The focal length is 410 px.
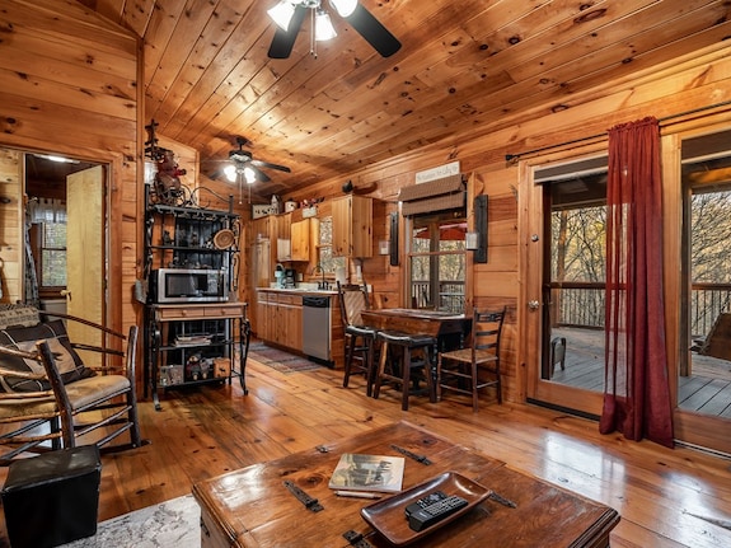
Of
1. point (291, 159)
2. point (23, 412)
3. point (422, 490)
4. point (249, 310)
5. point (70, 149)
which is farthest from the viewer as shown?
point (249, 310)

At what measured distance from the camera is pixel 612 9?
2.36m

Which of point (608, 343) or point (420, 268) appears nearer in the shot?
point (608, 343)

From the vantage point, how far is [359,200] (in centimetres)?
507

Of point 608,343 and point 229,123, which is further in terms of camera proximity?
point 229,123

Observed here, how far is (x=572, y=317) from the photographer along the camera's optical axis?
365 cm

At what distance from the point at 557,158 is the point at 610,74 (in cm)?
67

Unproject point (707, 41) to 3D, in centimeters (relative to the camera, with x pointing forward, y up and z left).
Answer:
(245, 143, -210)

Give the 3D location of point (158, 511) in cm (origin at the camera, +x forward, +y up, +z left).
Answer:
(195, -113, 98)

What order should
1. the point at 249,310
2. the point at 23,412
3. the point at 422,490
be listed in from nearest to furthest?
1. the point at 422,490
2. the point at 23,412
3. the point at 249,310

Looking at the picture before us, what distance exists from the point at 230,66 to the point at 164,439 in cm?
306

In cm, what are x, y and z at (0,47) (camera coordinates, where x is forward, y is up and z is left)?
(302, 164, 264)

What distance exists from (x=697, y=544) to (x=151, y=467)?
108 inches

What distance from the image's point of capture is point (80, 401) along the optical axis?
2.25 metres

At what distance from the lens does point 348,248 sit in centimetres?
508

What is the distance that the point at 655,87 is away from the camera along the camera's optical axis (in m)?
2.76

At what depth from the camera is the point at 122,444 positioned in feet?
8.93

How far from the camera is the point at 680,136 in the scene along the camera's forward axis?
2659 mm

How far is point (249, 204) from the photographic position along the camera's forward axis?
772 cm

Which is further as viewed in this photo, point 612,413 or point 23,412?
point 612,413

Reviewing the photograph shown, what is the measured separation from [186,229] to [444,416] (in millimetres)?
3091

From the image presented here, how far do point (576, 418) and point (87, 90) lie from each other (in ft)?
15.5

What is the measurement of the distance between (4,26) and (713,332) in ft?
17.5
